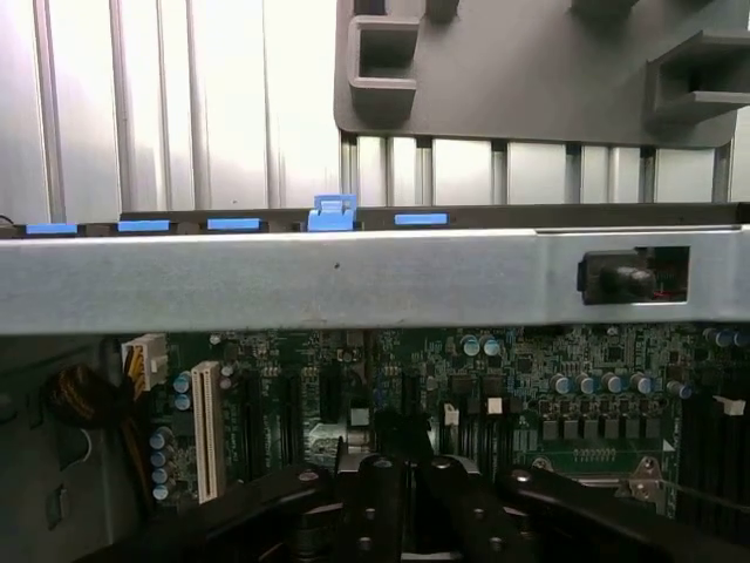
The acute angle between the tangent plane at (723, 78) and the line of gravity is 0°.
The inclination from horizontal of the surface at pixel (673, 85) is 13°.
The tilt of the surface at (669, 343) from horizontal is 4°.
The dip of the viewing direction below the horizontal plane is 86°.
